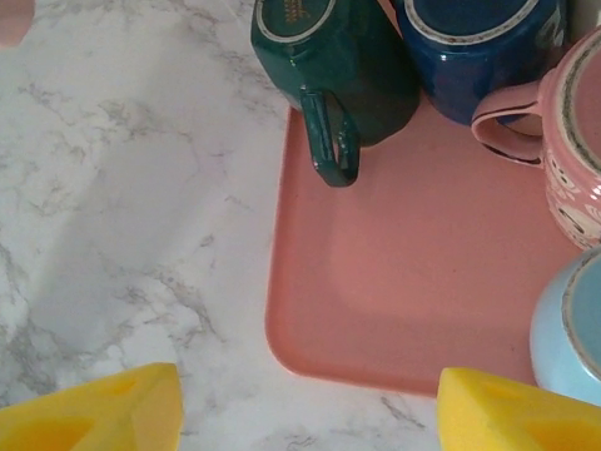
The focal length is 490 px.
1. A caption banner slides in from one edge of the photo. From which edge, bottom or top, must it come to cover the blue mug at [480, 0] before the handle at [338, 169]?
Top.
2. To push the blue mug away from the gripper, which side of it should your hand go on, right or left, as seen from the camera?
Left.
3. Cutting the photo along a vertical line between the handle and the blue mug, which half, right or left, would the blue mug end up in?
Right.
